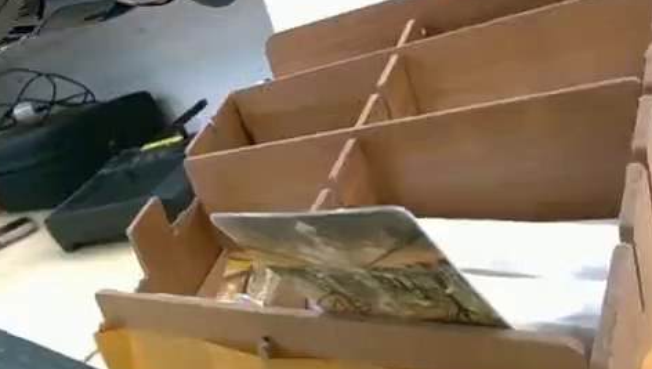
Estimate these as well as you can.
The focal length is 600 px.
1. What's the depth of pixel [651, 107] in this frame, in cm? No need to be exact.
Looks like 16cm.
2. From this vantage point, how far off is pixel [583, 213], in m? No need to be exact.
Maybe 0.20m.
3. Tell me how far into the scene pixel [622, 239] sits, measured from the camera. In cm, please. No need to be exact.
Estimated at 14cm.
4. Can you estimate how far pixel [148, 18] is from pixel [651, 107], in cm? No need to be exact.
About 72cm apart.
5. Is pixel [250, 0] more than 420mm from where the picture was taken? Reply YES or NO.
YES
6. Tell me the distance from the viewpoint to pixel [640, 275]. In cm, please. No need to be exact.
About 14cm from the camera.
